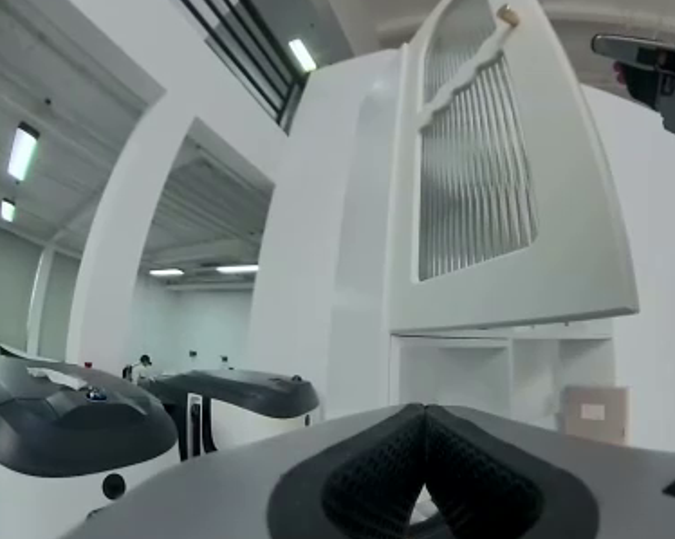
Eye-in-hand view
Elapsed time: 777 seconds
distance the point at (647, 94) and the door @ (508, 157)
25.0 cm
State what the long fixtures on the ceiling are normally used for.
They are used to light up the room.
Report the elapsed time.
The elapsed time is 777 seconds.
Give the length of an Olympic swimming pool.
50 metres
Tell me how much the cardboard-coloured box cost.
Can't tell from the photo.
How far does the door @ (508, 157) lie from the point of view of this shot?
20.7 cm
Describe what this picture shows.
A gripper's wide-angle view looks up at an open white cabinet with a ribbed glass panel, in a bright white room with ceiling lights and other dark grey equipment.
